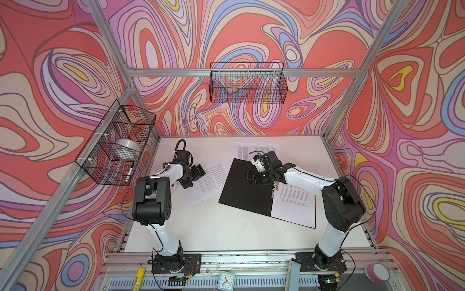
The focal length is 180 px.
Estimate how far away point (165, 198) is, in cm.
50.8
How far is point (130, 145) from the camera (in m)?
0.74
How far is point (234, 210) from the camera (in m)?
0.90
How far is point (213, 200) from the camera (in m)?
0.93
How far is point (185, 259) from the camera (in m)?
0.75
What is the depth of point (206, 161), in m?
1.10
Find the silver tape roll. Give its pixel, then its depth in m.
(128, 149), 0.708 m
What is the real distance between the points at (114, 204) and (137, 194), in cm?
44.8
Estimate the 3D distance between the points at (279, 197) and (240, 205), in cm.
21.6
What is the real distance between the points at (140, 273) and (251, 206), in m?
0.55
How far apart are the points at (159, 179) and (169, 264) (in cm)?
38.7
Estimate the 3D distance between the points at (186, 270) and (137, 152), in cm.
52.3
